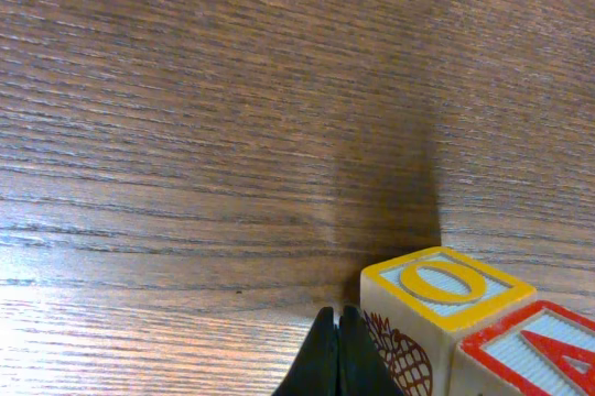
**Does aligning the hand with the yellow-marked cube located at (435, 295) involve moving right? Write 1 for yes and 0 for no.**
1

